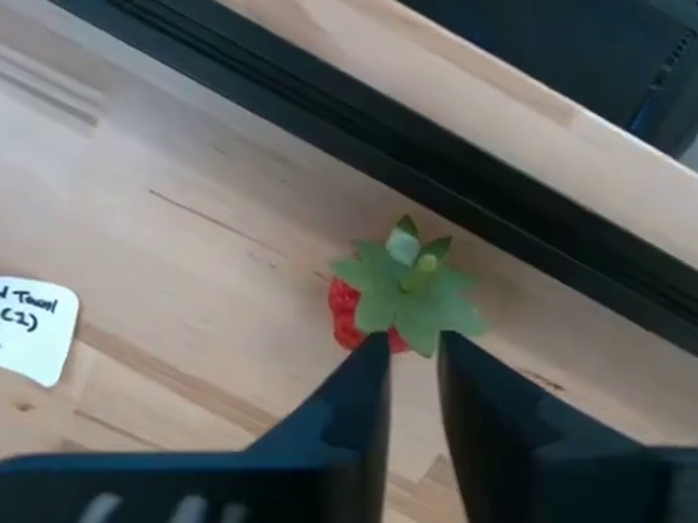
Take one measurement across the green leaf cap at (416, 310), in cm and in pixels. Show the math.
Physical size ≈ 3.2 cm
Edge pixels: (387, 240), (433, 349)
Apparent size = √((433 - 387)² + (349 - 240)²) = 118 px
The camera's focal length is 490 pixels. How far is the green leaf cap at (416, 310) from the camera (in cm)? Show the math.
Depth = focal length × physical size / apparent size = 490 × 3.2 / 118 = 13.3 cm
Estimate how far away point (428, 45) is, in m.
0.14
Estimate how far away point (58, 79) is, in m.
0.14
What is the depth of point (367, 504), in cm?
6.2
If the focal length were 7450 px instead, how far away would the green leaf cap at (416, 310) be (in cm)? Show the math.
Depth = focal length × physical size / apparent size = 7450 × 3.2 / 118 = 202.0 cm
